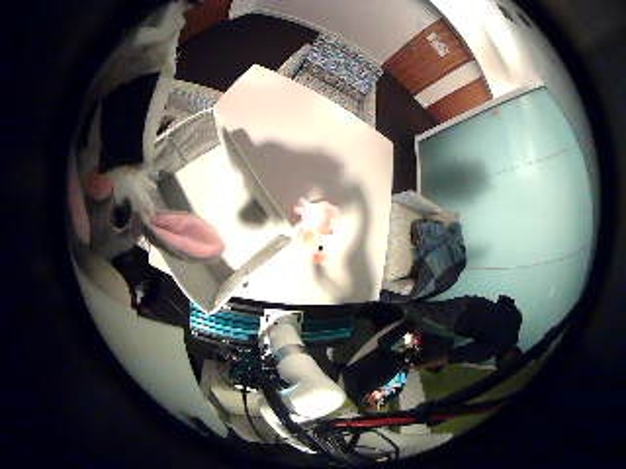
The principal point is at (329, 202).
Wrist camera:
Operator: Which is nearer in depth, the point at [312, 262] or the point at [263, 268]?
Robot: The point at [263, 268].
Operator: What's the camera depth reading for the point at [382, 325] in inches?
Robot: 58.0 in.
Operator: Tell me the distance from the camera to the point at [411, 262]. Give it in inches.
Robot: 46.5 in.
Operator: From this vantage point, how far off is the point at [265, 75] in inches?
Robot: 18.0 in.
